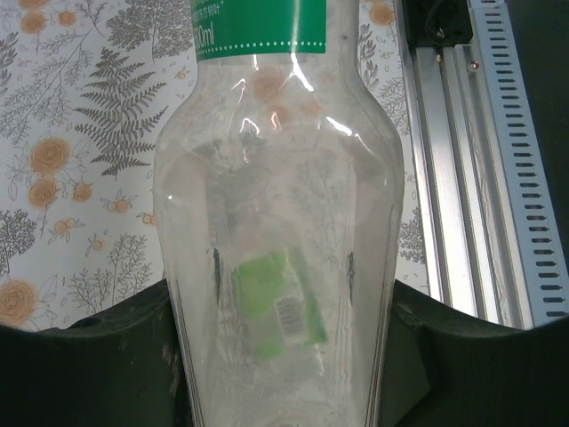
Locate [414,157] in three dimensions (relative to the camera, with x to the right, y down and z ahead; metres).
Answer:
(0.135, -0.057, 0.351)

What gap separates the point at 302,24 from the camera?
67 millimetres

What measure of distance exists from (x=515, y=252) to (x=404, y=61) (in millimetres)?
228

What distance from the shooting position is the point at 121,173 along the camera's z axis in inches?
13.71

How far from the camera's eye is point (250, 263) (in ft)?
0.24

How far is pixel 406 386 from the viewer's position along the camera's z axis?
0.237 feet

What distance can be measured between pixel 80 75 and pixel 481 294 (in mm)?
468

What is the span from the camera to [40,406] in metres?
0.05

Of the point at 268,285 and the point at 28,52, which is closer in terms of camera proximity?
the point at 268,285

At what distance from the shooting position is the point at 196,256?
0.08m

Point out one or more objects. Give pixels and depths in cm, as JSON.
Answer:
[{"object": "metal rail", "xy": [480, 178], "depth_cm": 34.4}, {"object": "dark green label", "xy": [258, 28], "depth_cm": 6.8}]

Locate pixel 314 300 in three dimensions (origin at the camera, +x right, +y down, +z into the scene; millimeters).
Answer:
(7, 19, 77)

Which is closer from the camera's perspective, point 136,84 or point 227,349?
point 227,349

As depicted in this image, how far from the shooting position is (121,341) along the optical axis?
0.06 metres

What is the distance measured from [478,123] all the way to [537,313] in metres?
0.19

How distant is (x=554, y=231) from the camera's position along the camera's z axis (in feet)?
1.08

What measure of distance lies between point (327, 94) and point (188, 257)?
46mm

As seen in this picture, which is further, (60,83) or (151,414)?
(60,83)
